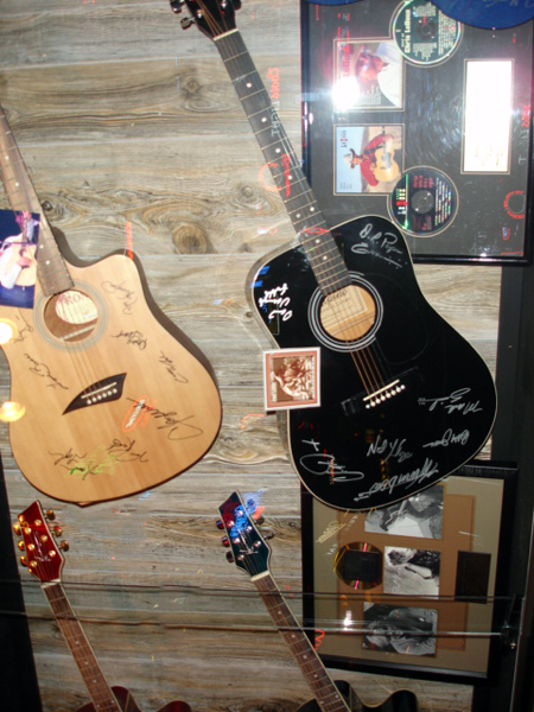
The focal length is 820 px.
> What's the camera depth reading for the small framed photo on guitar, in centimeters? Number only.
143
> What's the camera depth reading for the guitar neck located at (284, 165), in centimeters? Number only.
135
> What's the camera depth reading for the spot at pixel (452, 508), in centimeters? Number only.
147
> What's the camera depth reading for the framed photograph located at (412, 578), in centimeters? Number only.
150
